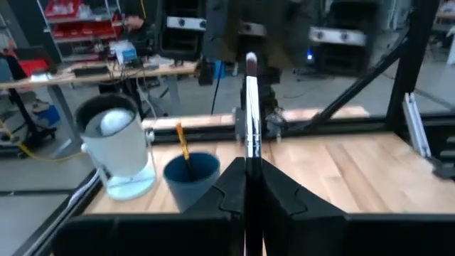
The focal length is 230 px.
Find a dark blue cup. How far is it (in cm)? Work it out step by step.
Pixel: (188, 188)
Edges: (170, 189), (219, 164)
Size in the image = √((219 - 170)² + (189 - 164)²) = 55 px
Physical size ≈ 8.0 cm
Depth = focal length × physical size / size in the image = 230 × 8.0 / 55 = 33.5 cm
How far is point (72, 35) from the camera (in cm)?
406.6
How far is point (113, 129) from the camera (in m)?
0.396
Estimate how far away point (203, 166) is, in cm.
37.6
